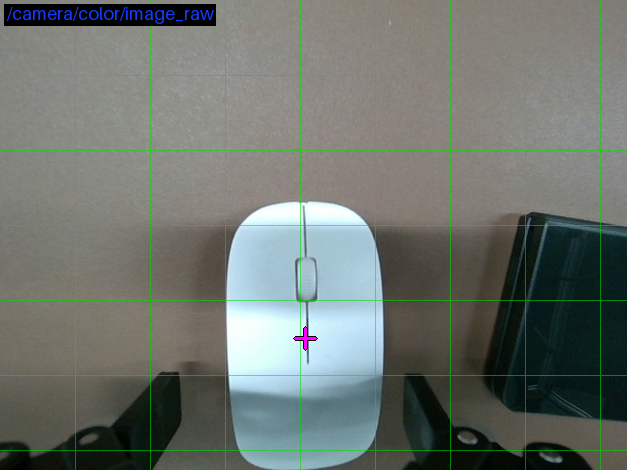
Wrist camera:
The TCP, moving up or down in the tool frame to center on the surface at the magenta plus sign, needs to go 1.1 inches up.
